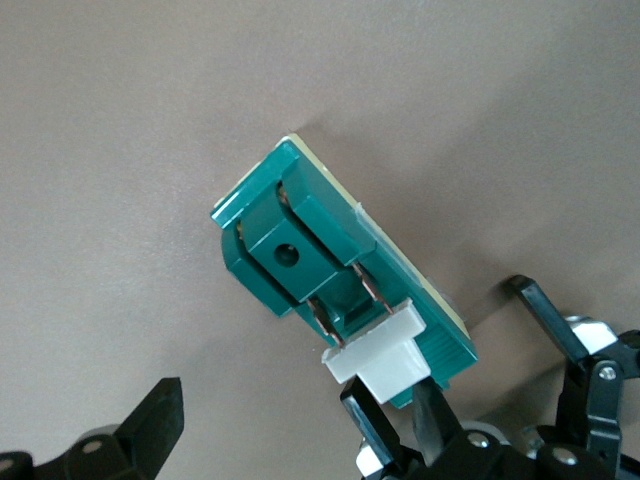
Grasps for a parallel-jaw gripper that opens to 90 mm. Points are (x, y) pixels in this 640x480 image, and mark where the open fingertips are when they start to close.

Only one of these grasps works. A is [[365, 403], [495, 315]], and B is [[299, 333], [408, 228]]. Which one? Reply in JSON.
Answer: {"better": "B", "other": "off_balance"}

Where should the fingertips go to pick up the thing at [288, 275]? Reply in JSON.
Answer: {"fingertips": [[289, 324], [414, 231]]}

